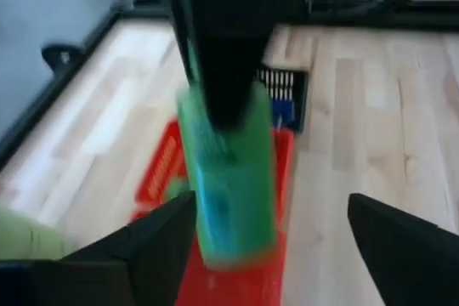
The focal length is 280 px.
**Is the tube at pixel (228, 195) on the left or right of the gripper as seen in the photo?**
left

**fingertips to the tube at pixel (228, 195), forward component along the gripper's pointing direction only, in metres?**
0.010 metres

